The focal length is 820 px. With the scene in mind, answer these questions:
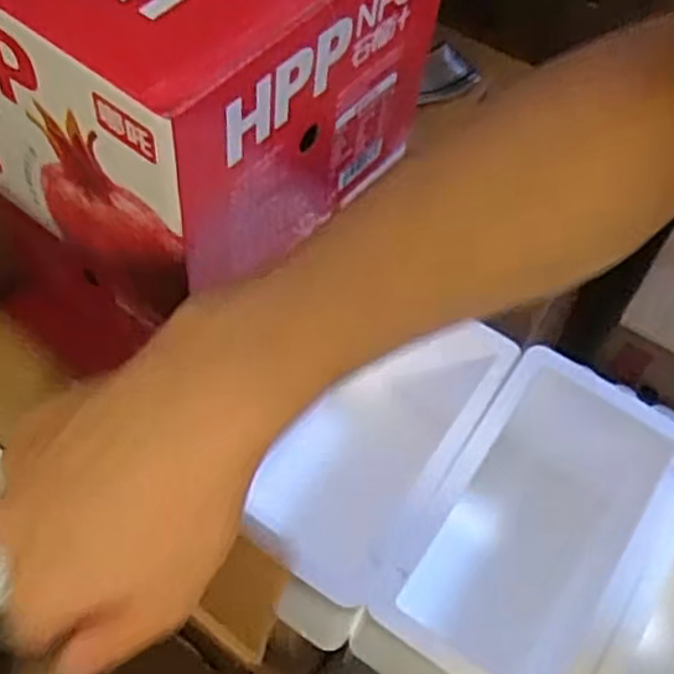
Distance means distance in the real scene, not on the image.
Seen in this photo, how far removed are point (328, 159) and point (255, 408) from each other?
268 mm

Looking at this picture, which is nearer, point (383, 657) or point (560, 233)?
point (560, 233)

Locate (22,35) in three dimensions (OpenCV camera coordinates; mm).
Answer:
(-141, -134, 369)

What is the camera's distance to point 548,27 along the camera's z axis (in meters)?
1.121

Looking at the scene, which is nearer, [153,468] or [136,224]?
[153,468]

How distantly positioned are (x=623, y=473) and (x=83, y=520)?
1.989ft

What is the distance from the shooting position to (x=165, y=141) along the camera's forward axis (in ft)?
1.153

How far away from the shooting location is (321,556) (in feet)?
1.990

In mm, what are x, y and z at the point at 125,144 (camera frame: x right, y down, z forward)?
(-95, -86, 370)

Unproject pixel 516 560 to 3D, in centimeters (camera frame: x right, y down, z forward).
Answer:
(17.4, 21.9, 79.1)

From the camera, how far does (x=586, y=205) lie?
11.80 inches

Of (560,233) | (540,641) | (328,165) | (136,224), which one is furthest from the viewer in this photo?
(540,641)

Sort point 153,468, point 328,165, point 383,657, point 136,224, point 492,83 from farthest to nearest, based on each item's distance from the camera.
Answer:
1. point 492,83
2. point 383,657
3. point 328,165
4. point 136,224
5. point 153,468

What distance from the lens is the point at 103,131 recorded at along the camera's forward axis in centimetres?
37.8

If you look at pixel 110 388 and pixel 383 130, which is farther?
pixel 383 130

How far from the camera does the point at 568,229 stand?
0.300m

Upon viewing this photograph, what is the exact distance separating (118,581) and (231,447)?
0.199ft

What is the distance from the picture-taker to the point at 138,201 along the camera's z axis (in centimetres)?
40.3

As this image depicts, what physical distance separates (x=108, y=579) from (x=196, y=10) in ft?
0.820

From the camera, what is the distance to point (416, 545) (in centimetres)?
63.0

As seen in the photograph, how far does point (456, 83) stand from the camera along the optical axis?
88.3 centimetres

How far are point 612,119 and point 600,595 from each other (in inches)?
24.08

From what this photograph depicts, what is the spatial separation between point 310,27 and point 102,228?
157mm
